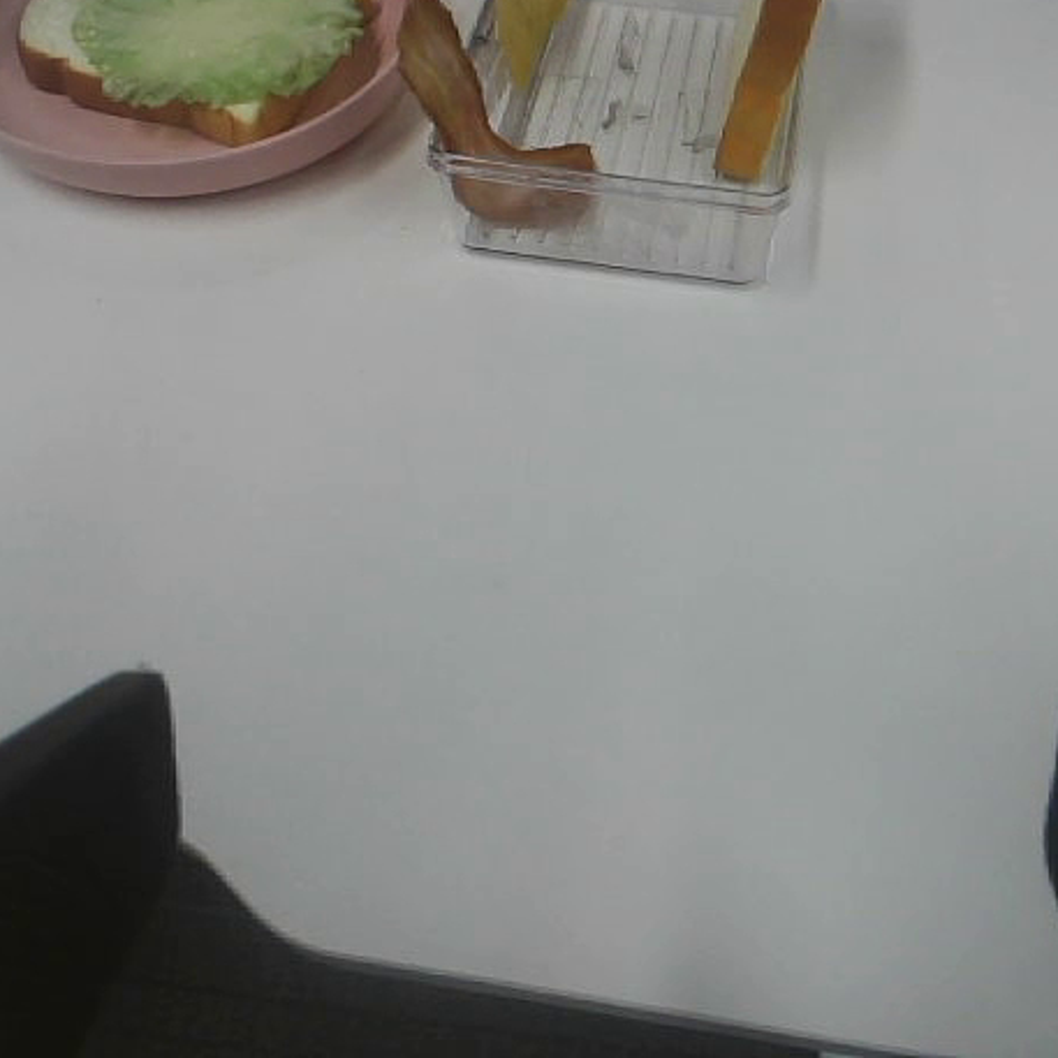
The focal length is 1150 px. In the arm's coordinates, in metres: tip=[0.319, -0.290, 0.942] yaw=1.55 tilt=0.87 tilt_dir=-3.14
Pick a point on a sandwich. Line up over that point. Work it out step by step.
Sandwich: pixel (234, 45)
Going straight down, the gripper lands at: (627, 969)
Offset right in the picture ~ -0.157 m
Offset up in the picture ~ 0.349 m
Picture right, in the arm's axes = (cos(yaw), sin(yaw)) = (cos(1.55), sin(1.55)) = (0.021, 1.000)
Picture up, in the arm's axes = (-sin(yaw), cos(yaw)) = (-1.000, 0.021)
Move = offset right * picture right + offset up * picture up = -0.157 * (0.021, 1.000) + 0.349 * (-1.000, 0.021) = (-0.352, -0.150) m
New position = tip + move = (0.319, -0.290) + (-0.352, -0.150) = (-0.033, -0.440) m
Length of the move = sqrt((-0.352)**2 + (-0.150)**2) = 0.383 m
Lined up to begin with (within 0.02 m)? 0.383 >= 0.02, so no
